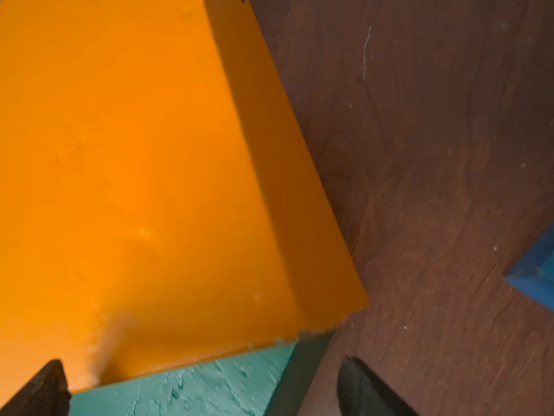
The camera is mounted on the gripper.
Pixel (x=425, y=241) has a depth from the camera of 11.1 inches.
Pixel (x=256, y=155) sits 3.7 inches from the camera.
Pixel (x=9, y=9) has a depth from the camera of 6.7 inches.
